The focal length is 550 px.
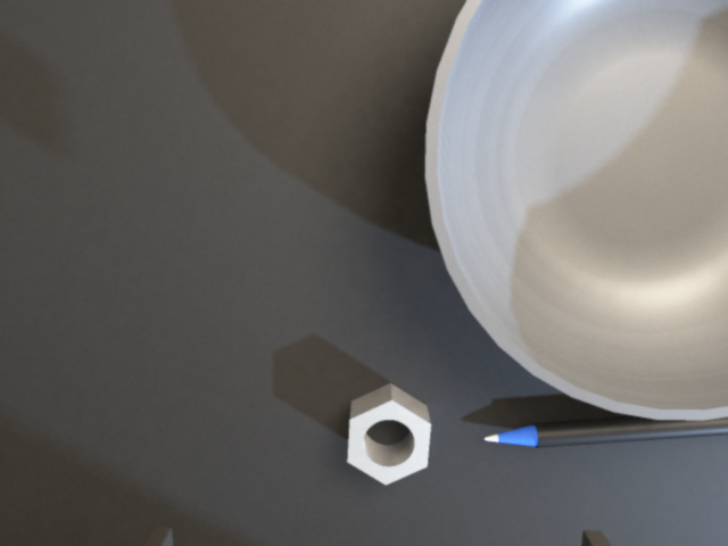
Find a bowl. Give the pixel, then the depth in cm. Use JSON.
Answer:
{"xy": [590, 193], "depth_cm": 16.8}

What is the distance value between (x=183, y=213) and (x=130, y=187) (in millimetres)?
18

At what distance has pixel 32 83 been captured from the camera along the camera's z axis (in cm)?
16.7

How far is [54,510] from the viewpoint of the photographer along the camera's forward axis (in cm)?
19.7

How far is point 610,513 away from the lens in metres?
0.195

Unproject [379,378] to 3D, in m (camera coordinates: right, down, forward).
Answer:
(0.005, 0.035, 0.185)

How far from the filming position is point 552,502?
194 millimetres

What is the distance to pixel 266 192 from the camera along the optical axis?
0.567 feet

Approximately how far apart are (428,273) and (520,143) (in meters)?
0.049

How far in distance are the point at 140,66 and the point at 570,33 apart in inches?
4.99

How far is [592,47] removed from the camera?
0.522ft

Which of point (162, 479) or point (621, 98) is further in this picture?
point (162, 479)

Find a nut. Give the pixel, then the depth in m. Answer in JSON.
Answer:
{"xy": [395, 455], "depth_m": 0.183}

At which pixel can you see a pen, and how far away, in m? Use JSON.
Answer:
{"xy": [610, 431], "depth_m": 0.180}

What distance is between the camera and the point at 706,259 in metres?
0.171

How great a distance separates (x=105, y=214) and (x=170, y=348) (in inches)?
1.90

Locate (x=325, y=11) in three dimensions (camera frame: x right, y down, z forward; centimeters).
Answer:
(-1.1, -7.7, 16.2)

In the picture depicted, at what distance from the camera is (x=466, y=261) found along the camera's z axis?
0.149 meters

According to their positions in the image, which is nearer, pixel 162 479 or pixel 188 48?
pixel 188 48

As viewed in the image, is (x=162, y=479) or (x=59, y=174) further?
(x=162, y=479)
